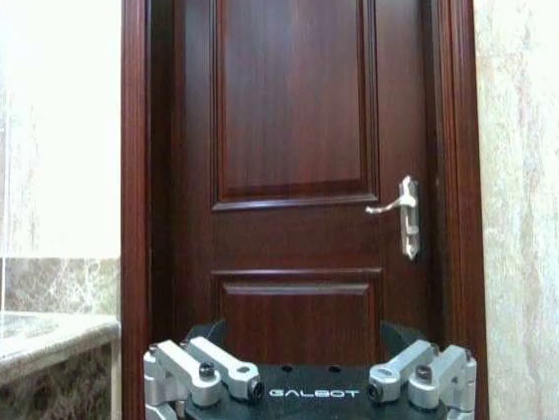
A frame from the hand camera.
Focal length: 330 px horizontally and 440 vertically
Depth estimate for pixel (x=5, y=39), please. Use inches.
37.3 in
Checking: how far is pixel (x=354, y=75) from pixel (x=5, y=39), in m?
0.975 m
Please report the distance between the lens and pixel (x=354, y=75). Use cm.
81.9 cm
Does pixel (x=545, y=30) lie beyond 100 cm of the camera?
Nope
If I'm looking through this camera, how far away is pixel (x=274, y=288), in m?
0.829 m
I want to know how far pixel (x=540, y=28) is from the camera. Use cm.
64.2 cm
